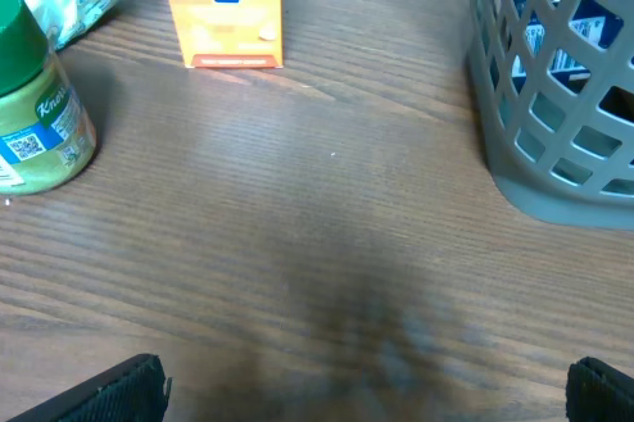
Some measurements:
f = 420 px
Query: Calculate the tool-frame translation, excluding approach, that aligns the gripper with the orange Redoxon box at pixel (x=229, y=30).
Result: Left by 89 mm, up by 71 mm.
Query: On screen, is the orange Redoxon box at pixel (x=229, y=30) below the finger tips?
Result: No.
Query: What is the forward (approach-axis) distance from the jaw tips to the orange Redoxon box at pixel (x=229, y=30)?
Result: 229 mm.
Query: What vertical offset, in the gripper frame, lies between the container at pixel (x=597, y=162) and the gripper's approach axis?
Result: Up by 10 mm.
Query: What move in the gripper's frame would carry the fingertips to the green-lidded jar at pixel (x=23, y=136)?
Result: Left by 158 mm, up by 28 mm, forward by 120 mm.
